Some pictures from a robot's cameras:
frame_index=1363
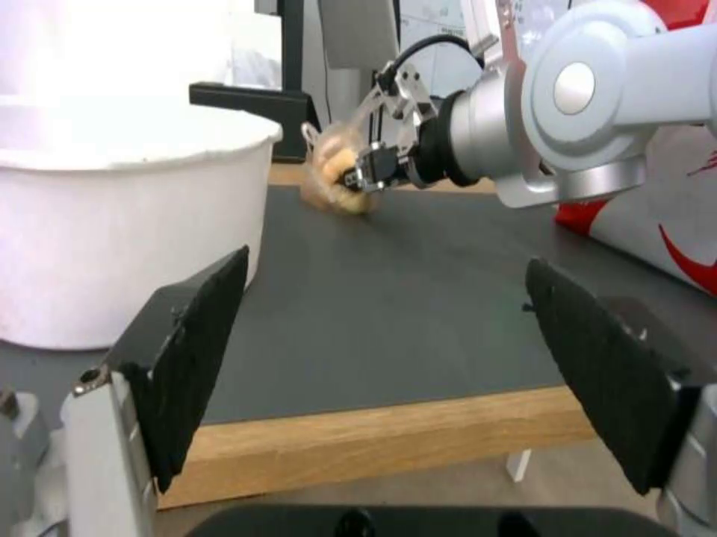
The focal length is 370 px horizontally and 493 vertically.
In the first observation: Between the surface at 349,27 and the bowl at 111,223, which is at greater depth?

surface at 349,27

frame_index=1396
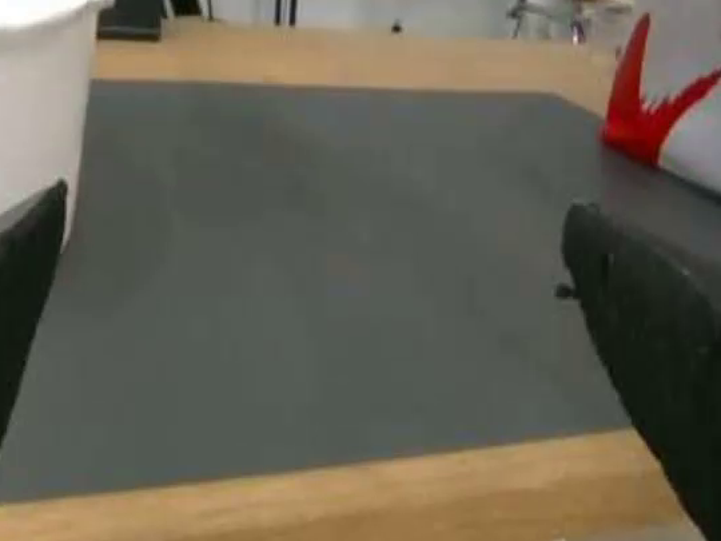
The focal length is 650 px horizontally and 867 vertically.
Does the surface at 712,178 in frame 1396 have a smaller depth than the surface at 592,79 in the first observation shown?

no

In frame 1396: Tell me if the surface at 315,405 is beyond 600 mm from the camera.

no

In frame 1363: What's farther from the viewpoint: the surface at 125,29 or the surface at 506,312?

surface at 125,29

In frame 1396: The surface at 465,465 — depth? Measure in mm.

235

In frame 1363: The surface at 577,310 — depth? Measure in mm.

101

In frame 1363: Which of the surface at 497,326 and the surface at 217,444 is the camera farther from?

surface at 497,326

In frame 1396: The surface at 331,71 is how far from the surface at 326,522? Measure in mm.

495

